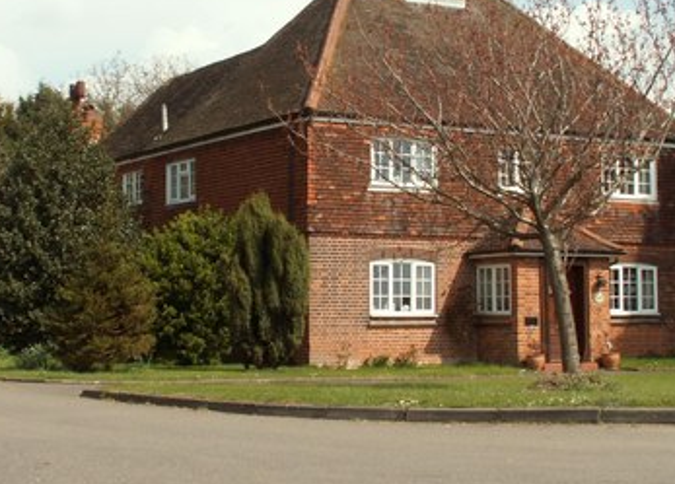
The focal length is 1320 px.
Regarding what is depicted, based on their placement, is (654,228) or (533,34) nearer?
(533,34)

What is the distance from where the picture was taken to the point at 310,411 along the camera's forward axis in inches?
680

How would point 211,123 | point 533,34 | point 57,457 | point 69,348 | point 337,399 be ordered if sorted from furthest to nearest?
point 211,123 > point 69,348 > point 533,34 > point 337,399 > point 57,457

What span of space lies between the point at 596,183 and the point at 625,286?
1225 cm

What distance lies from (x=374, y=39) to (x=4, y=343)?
38.1ft

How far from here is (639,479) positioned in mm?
11058

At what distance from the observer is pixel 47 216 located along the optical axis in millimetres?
32047

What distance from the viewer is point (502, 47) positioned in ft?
67.5

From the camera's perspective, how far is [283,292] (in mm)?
27458

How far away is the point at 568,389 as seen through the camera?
721 inches

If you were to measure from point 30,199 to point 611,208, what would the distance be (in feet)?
46.5

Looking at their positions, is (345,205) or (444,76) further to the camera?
(345,205)

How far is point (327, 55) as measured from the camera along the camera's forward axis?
3000cm

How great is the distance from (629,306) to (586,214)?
13.1 metres

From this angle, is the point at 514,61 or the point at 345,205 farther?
the point at 345,205

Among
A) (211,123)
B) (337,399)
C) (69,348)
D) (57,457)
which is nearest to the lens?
(57,457)

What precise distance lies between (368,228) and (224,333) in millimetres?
3947

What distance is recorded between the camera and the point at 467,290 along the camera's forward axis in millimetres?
30495

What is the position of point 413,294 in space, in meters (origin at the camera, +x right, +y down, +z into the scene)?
(1.72, 1.19, 29.87)

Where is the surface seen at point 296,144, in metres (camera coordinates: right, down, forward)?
(-0.90, -2.15, 29.01)

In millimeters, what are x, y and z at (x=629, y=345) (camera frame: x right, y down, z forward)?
(7086, 2499, 32168)

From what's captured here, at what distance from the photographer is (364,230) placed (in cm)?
2930

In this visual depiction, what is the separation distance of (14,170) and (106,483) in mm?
21905
